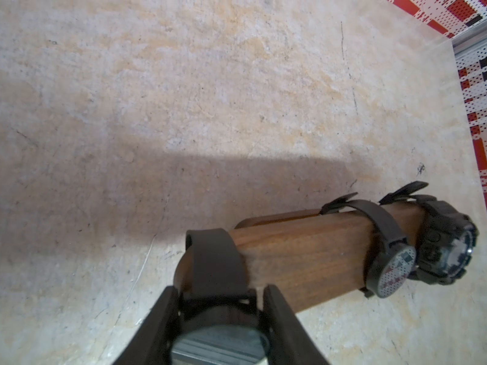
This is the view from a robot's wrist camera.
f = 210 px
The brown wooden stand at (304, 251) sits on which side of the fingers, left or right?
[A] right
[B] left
[A] right
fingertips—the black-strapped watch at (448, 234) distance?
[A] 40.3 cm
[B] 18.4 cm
[B] 18.4 cm
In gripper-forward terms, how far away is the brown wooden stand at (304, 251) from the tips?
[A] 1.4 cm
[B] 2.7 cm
[B] 2.7 cm
